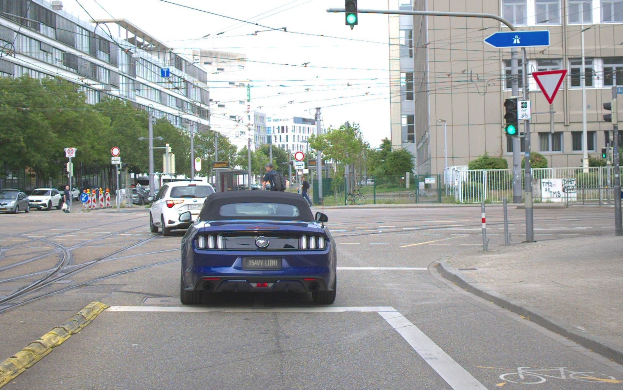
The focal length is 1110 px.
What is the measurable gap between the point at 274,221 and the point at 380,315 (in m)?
1.65

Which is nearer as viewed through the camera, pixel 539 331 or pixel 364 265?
pixel 539 331

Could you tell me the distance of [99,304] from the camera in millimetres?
13542

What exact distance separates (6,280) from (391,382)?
10.3 metres

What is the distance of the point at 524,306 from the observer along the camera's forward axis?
13.0m

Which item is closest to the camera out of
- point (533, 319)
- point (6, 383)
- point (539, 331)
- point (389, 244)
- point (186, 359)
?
point (6, 383)

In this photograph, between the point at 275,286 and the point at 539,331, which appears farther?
the point at 275,286

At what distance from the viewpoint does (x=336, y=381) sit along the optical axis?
8672 millimetres

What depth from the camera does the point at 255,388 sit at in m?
8.27

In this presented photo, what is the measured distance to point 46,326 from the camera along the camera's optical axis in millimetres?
11715

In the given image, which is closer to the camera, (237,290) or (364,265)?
(237,290)

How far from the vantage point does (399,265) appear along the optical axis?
20.0 metres

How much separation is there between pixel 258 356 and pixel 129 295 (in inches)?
210

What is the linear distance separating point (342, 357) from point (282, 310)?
11.6 ft

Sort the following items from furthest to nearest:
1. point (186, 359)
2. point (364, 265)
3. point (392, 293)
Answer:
point (364, 265) > point (392, 293) > point (186, 359)

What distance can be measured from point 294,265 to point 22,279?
6.50m

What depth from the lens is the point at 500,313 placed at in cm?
1302

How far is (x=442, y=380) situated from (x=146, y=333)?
147 inches

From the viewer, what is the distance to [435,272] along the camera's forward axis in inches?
727

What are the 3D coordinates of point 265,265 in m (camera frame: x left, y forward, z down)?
(0.50, 12.59, 0.83)

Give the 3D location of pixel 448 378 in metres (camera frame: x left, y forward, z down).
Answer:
(-1.08, 8.68, 1.45)

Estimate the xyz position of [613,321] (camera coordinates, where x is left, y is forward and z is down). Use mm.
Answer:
(-3118, 11419, 1334)

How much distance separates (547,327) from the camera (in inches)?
467
